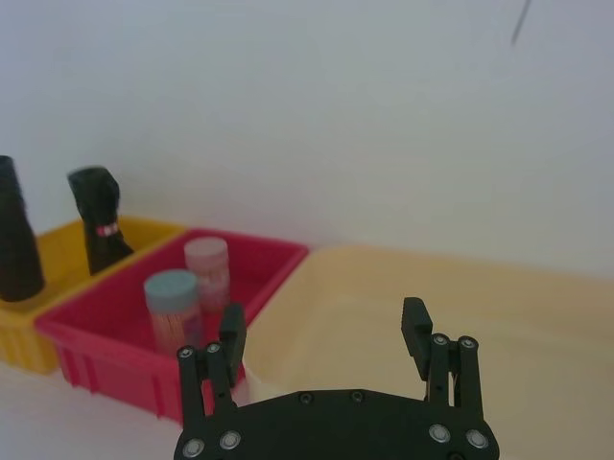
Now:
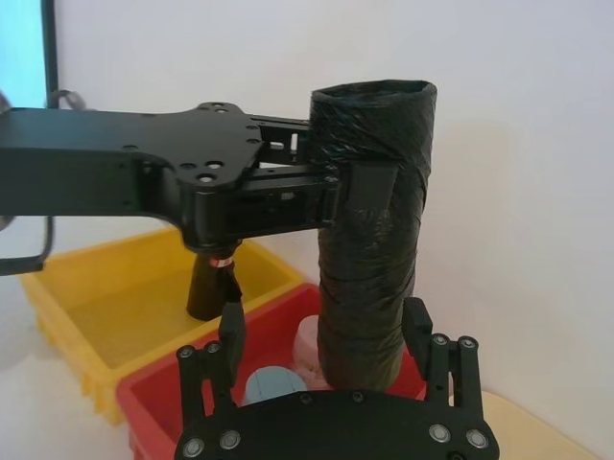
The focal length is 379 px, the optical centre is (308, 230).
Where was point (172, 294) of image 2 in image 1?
[76, 284]
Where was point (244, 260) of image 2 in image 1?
[133, 235]
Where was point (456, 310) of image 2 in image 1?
[300, 196]
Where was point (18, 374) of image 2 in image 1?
out of view
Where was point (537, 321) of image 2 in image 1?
[349, 176]
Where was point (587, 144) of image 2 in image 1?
[320, 39]
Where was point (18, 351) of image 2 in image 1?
out of view
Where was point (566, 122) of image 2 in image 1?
[303, 29]
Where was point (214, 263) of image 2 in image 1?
[100, 232]
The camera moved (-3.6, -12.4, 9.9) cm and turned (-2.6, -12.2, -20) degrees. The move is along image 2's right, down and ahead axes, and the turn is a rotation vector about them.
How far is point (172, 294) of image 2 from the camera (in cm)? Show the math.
In image 1: (76, 284)
Lens distortion: small
With the camera's turn undone = (76, 284) rotated by (2.6, 12.2, 20) degrees = (173, 201)
Shift in y = 201 - 294 = -93 px
Pixels from centre = 201 - 230 = -29 px
Depth = (focal length * move down - pixels from centre * move ahead) / shift = (379 * (-12.4) - (-29) * 9.9) / (-93) = (-4699.6 - (-287.1)) / (-93) = -4412.5 / (-93) = 47.4 cm
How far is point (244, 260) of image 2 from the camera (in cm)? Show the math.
In image 1: (133, 235)
Lens distortion: small
With the camera's turn undone = (133, 235) rotated by (2.6, 12.2, 20) degrees = (232, 175)
Shift in y = 175 - 260 = -85 px
Pixels from centre = 175 - 230 = -55 px
Depth = (focal length * move down - pixels from centre * move ahead) / shift = (379 * (-12.4) - (-55) * 9.9) / (-85) = (-4699.6 - (-544.5)) / (-85) = -4155.1 / (-85) = 48.9 cm
